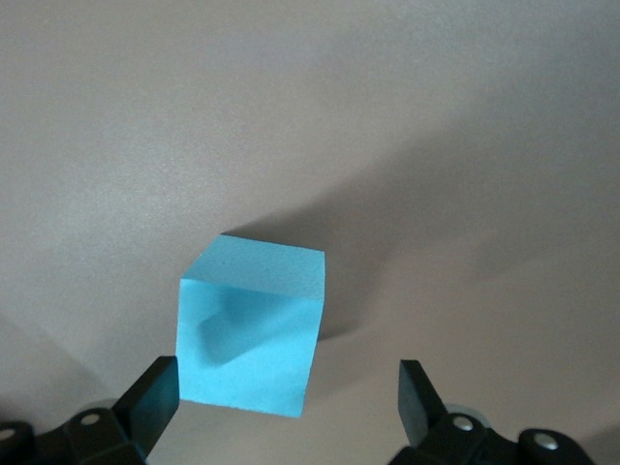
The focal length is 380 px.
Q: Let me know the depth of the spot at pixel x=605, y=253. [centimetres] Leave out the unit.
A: 20.1
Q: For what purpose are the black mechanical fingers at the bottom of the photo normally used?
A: They are normally used for grasping and holding objects.
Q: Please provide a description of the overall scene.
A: A light blue block rests on a plain greyish surface and casts a soft shadow towards the upper right. Two black gripper fingers with metallic fasteners extend into view from the bottom corners. No other distinct objects are visible.
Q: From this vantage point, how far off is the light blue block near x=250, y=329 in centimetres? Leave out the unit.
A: 15.6
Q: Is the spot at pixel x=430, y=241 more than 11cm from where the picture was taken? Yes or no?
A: yes
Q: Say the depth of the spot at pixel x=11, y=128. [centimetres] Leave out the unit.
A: 19.4
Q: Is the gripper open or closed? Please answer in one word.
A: Open
